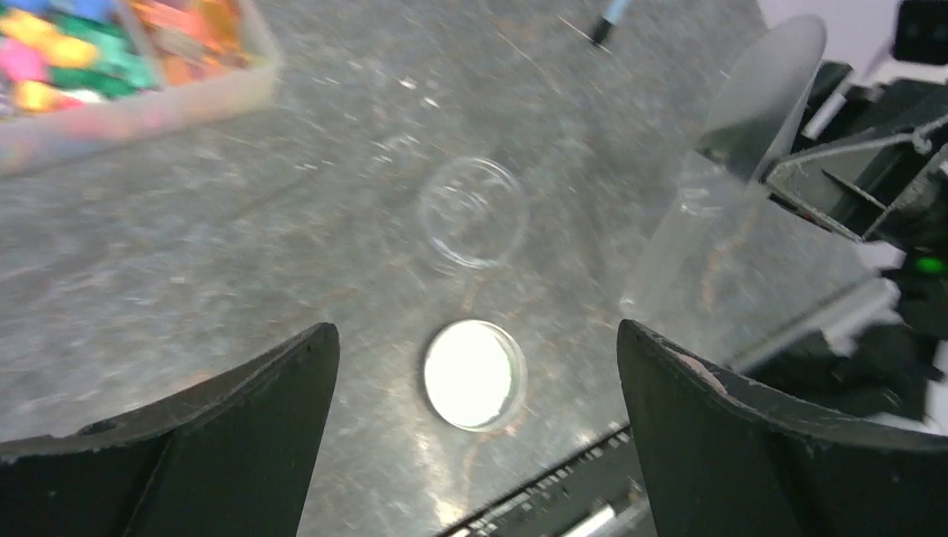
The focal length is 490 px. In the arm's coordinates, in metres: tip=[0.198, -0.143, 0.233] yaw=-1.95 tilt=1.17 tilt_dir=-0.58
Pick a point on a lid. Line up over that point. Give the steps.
Lid: pixel (474, 374)
Where the gripper would land: (343, 366)
Offset right in the image: about 0.104 m
Offset up in the image: about -0.004 m
Image right, in the arm's axes = (cos(yaw), sin(yaw)) = (cos(-1.95), sin(-1.95)) = (-0.370, -0.929)
Image up, in the arm's axes = (-sin(yaw), cos(yaw)) = (0.929, -0.370)
Move = offset right * image right + offset up * image up = 0.104 * (-0.370, -0.929) + (-0.004) * (0.929, -0.370) = (-0.042, -0.095) m
New position = tip + move = (0.198, -0.143) + (-0.042, -0.095) = (0.156, -0.238) m
Distance to move = sqrt((-0.042)^2 + (-0.095)^2) = 0.104 m
Lined up already (within 0.02 m)? 0.104 >= 0.02, so no
